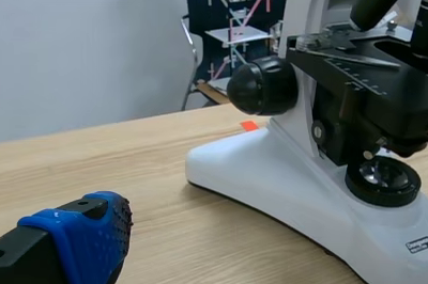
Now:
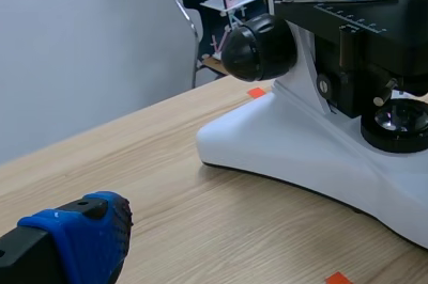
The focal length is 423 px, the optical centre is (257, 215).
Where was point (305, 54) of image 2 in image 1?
[305, 99]
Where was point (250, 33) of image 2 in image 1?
[258, 70]
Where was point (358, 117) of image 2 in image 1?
[345, 166]
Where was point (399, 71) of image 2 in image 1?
[392, 131]
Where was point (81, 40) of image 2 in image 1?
[82, 41]
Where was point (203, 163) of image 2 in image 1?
[188, 183]
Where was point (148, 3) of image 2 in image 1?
[154, 21]
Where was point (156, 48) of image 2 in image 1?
[154, 64]
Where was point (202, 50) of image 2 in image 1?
[199, 75]
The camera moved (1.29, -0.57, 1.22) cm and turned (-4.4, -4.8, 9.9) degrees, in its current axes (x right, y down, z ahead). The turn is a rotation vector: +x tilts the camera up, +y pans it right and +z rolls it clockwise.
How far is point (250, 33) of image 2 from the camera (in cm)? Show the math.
Match in image 1: (258, 70)
Lens distortion: small
With the camera's turn undone = (258, 70) rotated by (4.4, 4.8, -9.9) degrees = (265, 32)
Shift in x = 265 - 250 = 15 px
Pixels from centre = 265 - 257 = 8 px
Depth = (focal length × move right - pixels from centre × move ahead) / shift = (423 × 1.29 - 8 × 1.22) / 15 = (545.67 - 9.76) / 15 = 535.91 / 15 = 35.7 cm
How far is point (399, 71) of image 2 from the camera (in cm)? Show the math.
Match in image 1: (392, 131)
Lens distortion: small
With the camera's turn undone = (392, 131) rotated by (4.4, 4.8, -9.9) degrees = (415, 67)
Shift in x = 415 - 399 = 16 px
Pixels from centre = 415 - 257 = 158 px
Depth = (focal length × move right - pixels from centre × move ahead) / shift = (423 × 1.29 - 158 × 1.22) / 16 = (545.67 - 192.76) / 16 = 352.91 / 16 = 22.1 cm
